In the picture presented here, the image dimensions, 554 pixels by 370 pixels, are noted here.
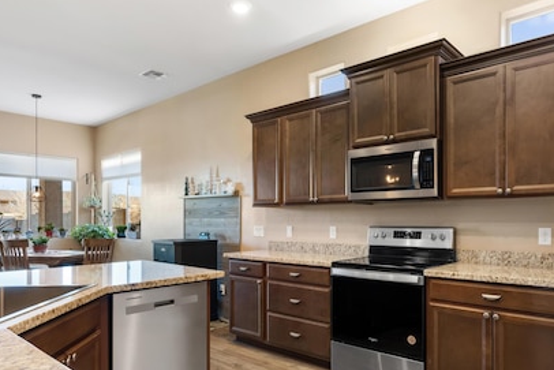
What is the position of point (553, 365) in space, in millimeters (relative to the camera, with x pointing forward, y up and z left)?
(2033, -979, -1504)

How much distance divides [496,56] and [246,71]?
9.48 ft

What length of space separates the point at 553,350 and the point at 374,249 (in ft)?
5.11

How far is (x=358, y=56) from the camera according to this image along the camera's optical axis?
380cm

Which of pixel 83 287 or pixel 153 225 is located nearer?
pixel 83 287

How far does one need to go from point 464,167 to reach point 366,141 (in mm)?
767

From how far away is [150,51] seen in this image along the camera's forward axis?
14.6 feet

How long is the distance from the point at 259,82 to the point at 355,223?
6.66ft

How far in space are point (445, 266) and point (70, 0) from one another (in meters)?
3.54

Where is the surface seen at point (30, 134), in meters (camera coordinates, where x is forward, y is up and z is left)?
(6.92, 0.79, 4.00)

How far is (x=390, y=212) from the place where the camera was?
3380 mm

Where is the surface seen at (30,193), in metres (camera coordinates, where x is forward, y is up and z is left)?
(6.94, -0.17, 4.07)

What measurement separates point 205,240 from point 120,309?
264cm

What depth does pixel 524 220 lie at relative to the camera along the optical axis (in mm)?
2667

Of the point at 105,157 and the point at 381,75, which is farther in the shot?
the point at 105,157

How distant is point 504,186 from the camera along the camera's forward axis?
8.31 ft

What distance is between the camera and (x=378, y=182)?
310cm

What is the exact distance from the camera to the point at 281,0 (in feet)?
11.3

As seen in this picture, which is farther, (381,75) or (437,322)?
(381,75)

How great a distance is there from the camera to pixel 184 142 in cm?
566

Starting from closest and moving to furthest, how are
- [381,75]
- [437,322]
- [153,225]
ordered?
[437,322] < [381,75] < [153,225]

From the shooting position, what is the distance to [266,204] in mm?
4050

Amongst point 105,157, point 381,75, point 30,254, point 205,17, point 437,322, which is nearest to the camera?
point 437,322
